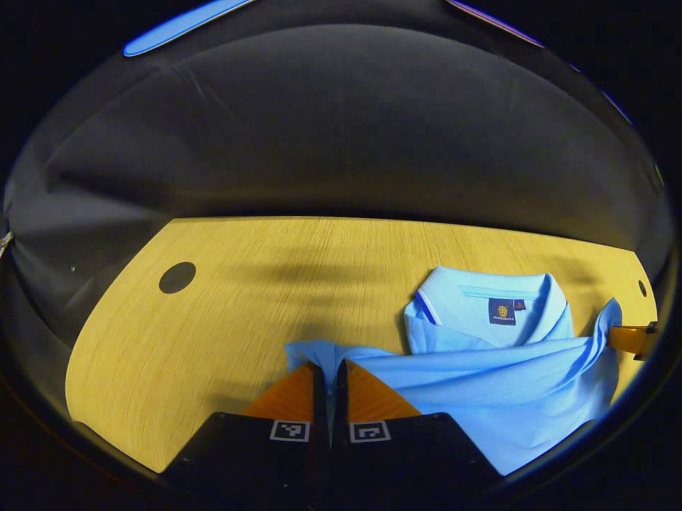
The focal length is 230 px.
The actual distance between the wooden counter seen at (220,312) and the spot at (287,221) is close to 6.3 inches.
The depth gap between the spot at (298,373) and the farther spot at (164,132) is 2.0 inches.
The camera sees the spot at (203,268) at a depth of 8.8 inches.
Taking depth into account, the spot at (298,373) and the spot at (413,232) are 8.5 inches apart.
From the lens, the wooden counter seen at (220,312) is about 7.0 inches away.
distance from the spot at (164,132) to the spot at (278,319) is roughly 10.5 inches
